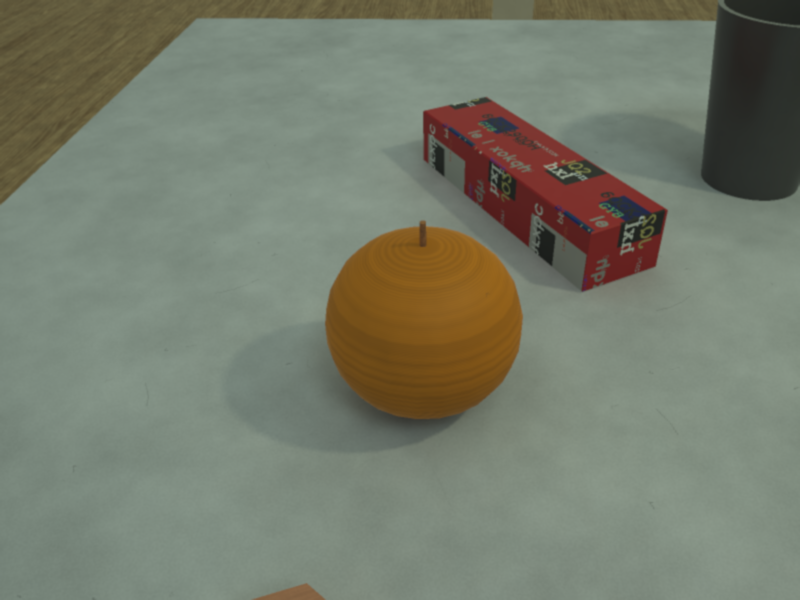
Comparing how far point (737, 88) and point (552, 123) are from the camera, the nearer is point (737, 88).
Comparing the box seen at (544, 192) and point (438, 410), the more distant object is the box seen at (544, 192).
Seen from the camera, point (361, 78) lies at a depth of 629 millimetres.
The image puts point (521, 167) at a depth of 415 millimetres.
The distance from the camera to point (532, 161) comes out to 421 millimetres.
